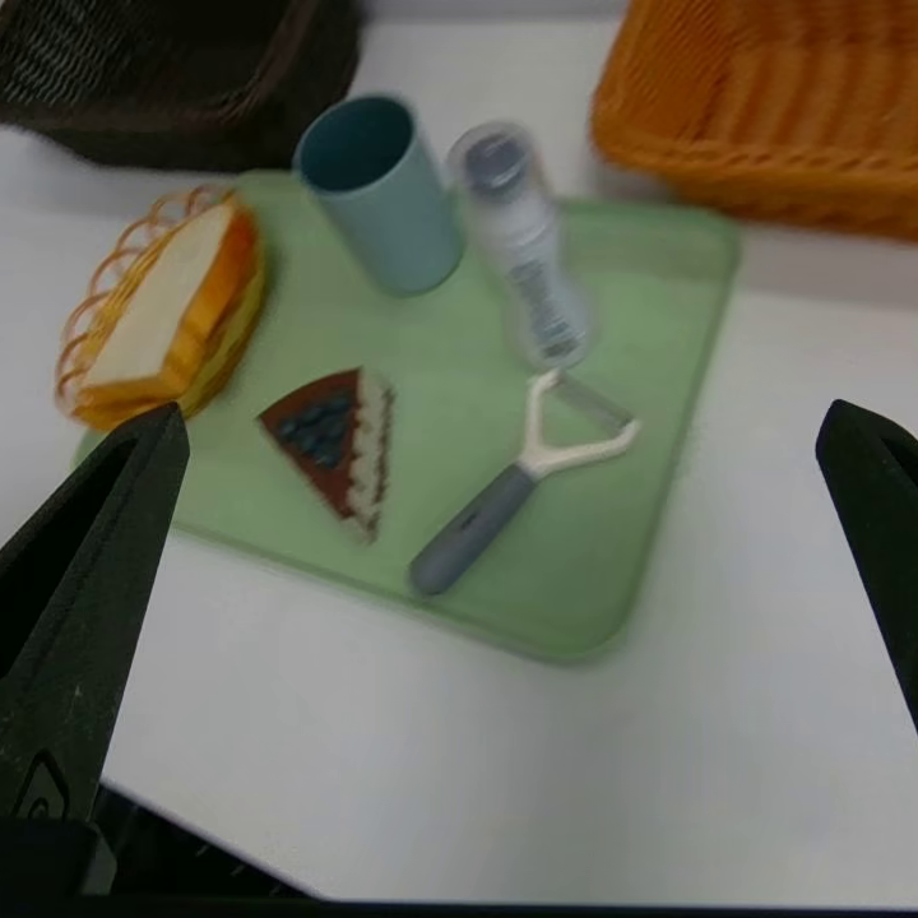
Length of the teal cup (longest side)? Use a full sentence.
Along its longest axis, the teal cup measures 11.6 cm.
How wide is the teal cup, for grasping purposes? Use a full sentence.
In reality, the teal cup is 6.3 cm wide.
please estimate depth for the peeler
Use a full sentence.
The range from the camera to the peeler is 42.3 cm.
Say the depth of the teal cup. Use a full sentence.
The estimated depth of the teal cup from the camera is 42.8 cm.
